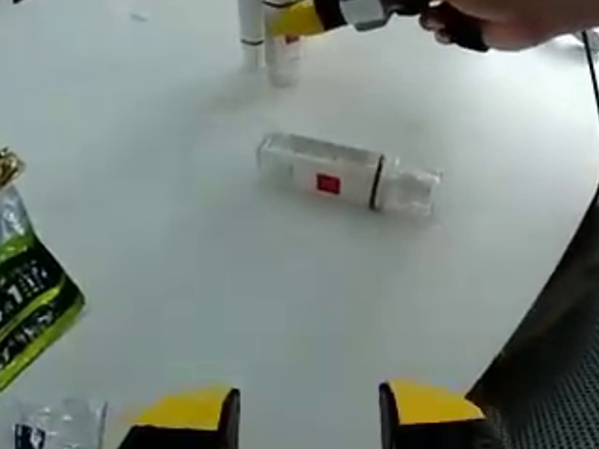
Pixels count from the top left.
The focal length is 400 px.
Q1. Which arrow key, left or right, moves a cursor on this image from the white bottle at <363, 177> toward the green packet at <4, 299>?
A) left
B) right
A1. A) left

Q2. Measuring in pixels up from the bottom edge of the photo, is the white bottle at <363, 177> at a greater height than the green packet at <4, 299>?
A) no
B) yes
A2. B) yes

Q3. To widen the gap between the green packet at <4, 299> and the white bottle at <363, 177> by moving only the green packet at <4, 299>, should it be shoved left or right in the image?
A) right
B) left
A3. B) left

